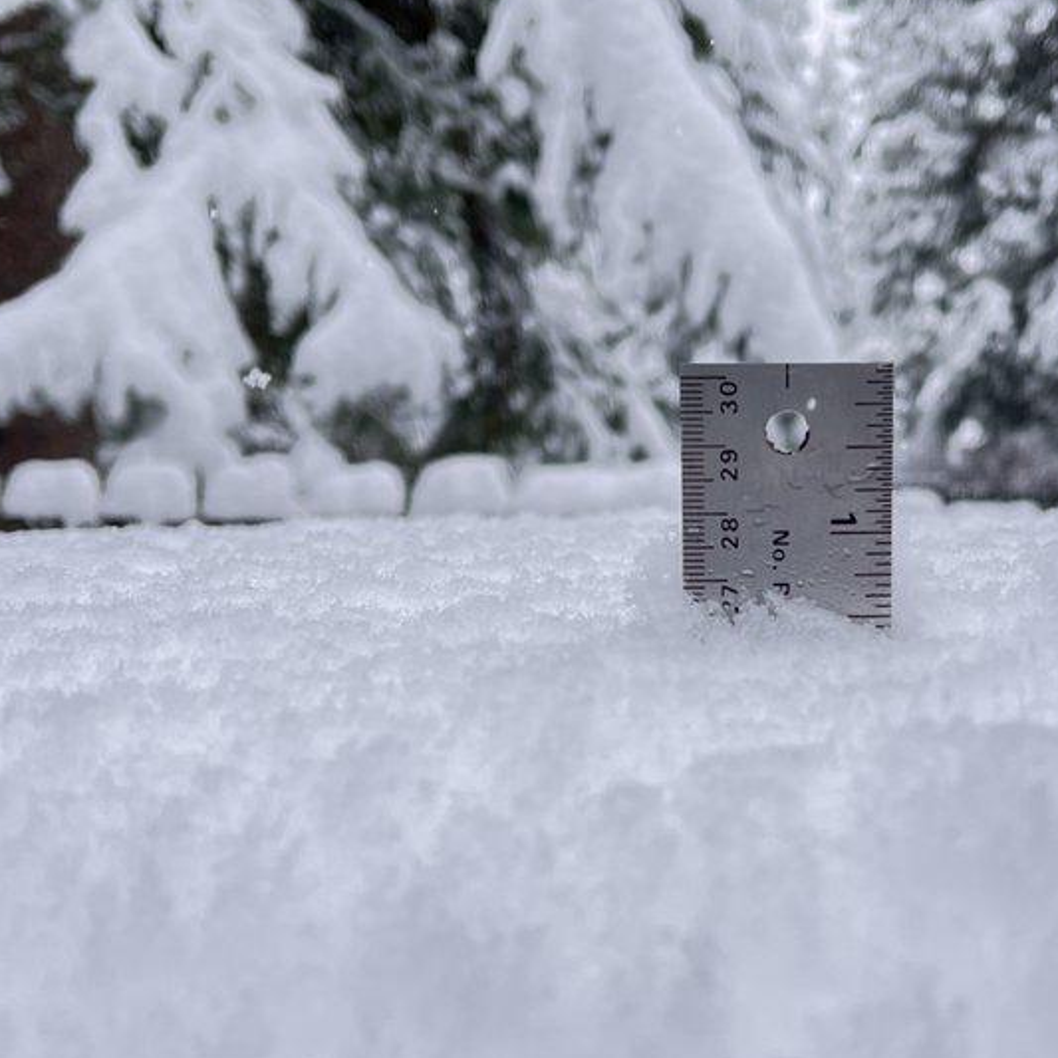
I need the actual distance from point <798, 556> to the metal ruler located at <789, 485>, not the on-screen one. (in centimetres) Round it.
1 cm.
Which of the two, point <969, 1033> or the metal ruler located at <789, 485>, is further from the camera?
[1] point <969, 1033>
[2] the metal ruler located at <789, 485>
[2] the metal ruler located at <789, 485>
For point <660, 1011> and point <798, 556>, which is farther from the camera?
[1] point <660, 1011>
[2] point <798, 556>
[2] point <798, 556>
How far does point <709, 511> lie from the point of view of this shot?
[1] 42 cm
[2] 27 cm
[2] 27 cm
